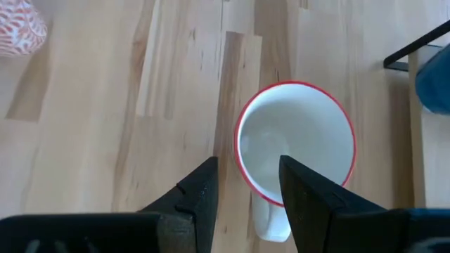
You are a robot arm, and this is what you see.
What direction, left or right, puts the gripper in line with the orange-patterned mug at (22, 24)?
left
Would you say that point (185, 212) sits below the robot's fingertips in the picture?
yes
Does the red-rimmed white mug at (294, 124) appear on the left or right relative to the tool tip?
right
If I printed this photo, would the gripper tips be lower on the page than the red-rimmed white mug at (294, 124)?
yes
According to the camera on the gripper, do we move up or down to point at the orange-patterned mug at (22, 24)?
up
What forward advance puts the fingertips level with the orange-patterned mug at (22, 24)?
13.5 cm
